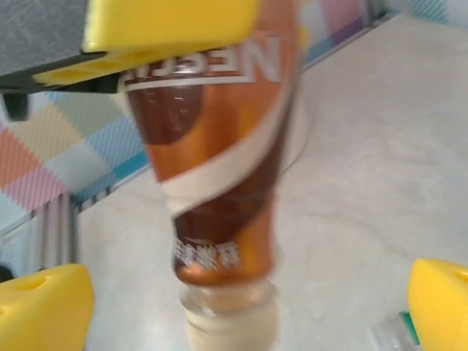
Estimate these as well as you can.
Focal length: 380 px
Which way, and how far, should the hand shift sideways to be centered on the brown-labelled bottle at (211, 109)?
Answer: left by 1.0 centimetres
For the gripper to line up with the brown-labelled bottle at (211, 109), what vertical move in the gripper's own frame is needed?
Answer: up by 3.5 centimetres
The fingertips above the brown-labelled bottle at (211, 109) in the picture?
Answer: no
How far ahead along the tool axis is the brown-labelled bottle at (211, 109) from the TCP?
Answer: 2.6 centimetres
